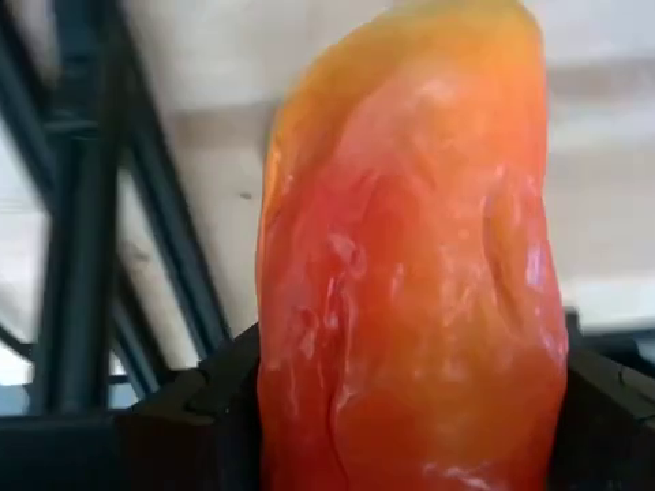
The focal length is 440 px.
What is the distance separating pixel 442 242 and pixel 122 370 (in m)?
0.327

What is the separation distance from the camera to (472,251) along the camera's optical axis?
0.067 meters

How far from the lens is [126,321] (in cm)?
30.8

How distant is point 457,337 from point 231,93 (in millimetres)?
216

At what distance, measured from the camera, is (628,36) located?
0.216 m

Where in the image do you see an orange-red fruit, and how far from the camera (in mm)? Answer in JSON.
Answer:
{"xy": [410, 259], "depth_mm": 67}

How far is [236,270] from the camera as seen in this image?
0.980 ft

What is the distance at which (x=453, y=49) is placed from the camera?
7.2 centimetres

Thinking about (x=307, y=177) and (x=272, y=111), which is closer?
(x=307, y=177)

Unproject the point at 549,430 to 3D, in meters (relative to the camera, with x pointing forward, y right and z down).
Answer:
(0.069, 0.036, 0.030)

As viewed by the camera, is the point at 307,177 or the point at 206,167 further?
the point at 206,167

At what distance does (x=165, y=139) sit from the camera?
0.834ft

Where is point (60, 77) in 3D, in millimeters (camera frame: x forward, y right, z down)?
(194, -114, -72)

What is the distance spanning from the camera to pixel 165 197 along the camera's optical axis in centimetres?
25.8

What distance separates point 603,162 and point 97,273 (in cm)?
27.1

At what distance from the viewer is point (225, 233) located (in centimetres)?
28.6

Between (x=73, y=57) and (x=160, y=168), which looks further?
(x=160, y=168)

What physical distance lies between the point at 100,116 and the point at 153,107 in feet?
0.186
